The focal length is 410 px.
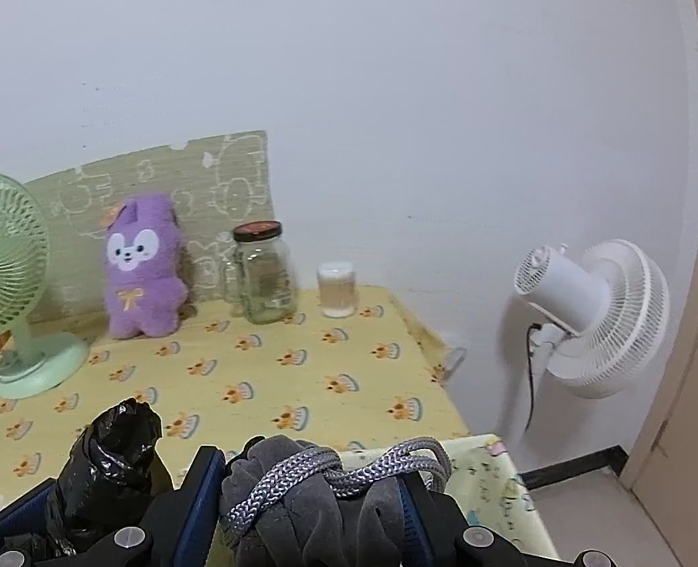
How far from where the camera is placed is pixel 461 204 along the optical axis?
0.706 meters

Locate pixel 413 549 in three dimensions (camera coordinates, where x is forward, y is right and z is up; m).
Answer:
(0.075, 0.016, -0.056)

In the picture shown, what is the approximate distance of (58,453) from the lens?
1.092 ft

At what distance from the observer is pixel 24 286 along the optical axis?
0.396 m

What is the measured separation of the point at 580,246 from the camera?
0.775 metres

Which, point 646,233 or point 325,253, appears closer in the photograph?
point 325,253

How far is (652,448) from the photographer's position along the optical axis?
93.7 cm

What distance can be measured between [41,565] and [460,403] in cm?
89.9

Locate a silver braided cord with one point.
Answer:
(280, 484)

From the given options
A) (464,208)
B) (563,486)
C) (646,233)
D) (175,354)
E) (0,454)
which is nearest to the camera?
(0,454)

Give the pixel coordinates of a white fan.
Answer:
(595, 317)

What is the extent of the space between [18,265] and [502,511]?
53.9 cm

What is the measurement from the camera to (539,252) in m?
0.621

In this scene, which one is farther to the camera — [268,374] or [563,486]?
[563,486]

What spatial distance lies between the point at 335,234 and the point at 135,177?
34.6 cm

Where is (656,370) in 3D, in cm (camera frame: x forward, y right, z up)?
(94.5, 91.4, -20.3)

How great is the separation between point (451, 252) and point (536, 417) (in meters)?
0.527

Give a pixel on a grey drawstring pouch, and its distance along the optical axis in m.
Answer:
(313, 565), 0.076 m

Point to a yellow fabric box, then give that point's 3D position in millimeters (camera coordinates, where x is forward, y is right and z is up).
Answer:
[514,498], at (187, 93, -110)

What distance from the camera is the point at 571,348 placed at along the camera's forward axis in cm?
62.5

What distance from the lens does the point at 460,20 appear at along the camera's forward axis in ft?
1.932
